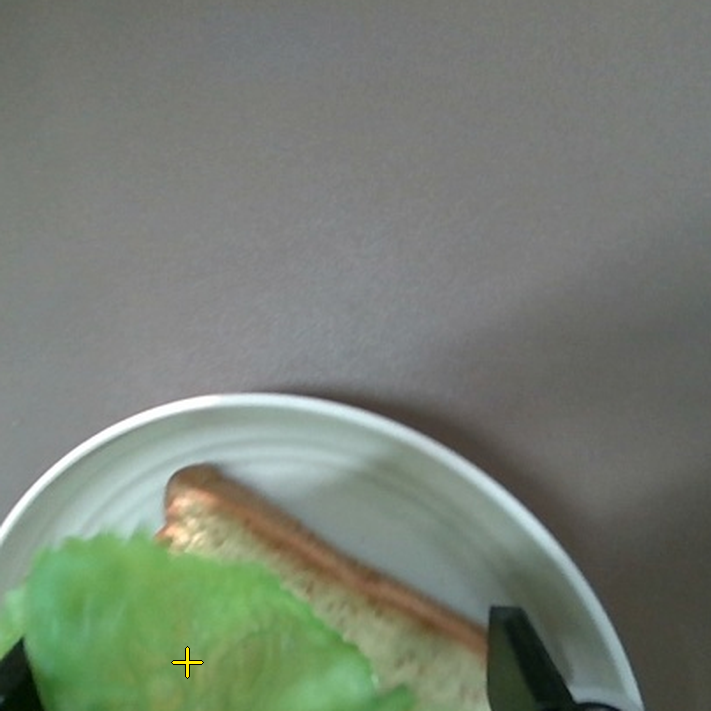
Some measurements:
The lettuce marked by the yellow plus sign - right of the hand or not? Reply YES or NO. NO.
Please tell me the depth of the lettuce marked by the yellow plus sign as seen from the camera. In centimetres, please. 13 centimeters.
